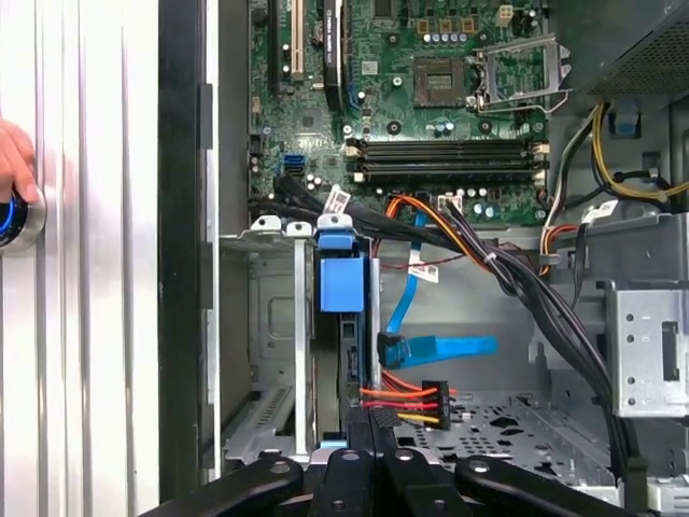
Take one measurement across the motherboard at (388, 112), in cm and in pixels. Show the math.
True size ≈ 24.2 cm
Edge pixels: (251, 112), (546, 112)
Size in pixels = 546 - 251 = 295 px
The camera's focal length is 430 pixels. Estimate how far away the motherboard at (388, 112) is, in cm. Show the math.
Depth = focal length · true size / size in pixels = 430 · 24.2 / 295 = 35.3 cm
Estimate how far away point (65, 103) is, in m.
0.379
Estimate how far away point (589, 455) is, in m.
0.243
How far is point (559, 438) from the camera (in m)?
0.266
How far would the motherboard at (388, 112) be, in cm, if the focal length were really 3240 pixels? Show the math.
Depth = focal length · true size / size in pixels = 3240 · 24.2 / 295 = 265.8 cm
